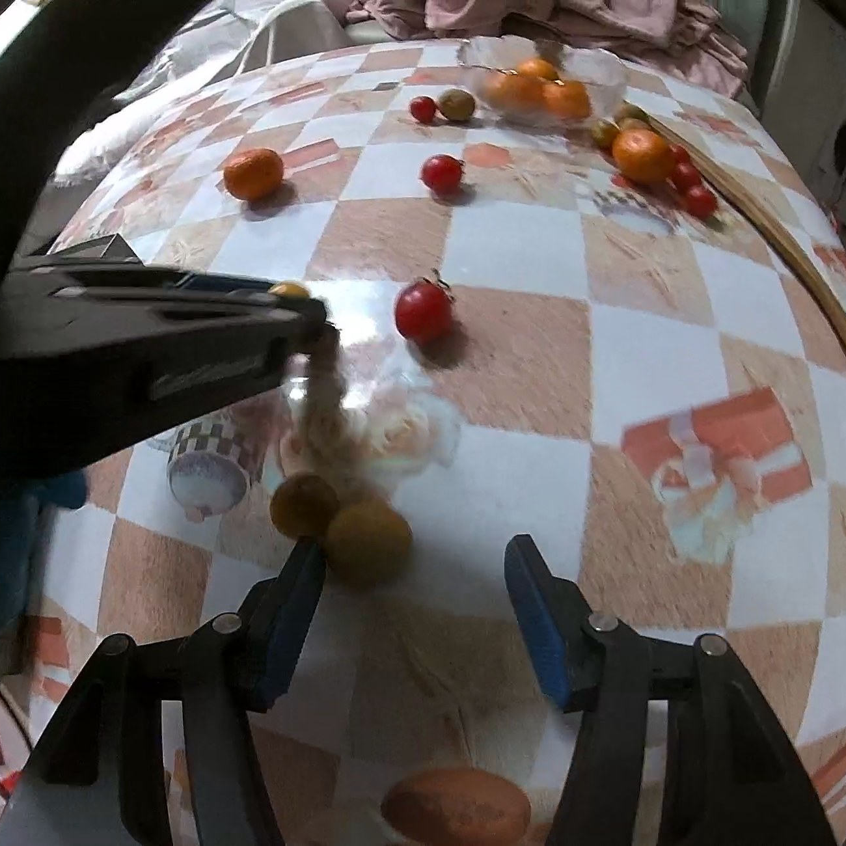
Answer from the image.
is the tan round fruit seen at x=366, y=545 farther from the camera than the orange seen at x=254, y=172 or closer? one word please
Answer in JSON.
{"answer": "closer"}
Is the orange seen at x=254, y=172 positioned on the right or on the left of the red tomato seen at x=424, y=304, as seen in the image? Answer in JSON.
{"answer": "left"}
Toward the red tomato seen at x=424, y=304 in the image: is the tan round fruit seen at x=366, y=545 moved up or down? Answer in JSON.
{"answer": "up"}
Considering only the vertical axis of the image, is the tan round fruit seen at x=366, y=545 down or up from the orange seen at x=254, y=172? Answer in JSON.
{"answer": "down"}
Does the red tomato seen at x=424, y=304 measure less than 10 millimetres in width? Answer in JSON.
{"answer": false}
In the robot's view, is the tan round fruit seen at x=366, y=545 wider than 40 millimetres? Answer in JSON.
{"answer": false}
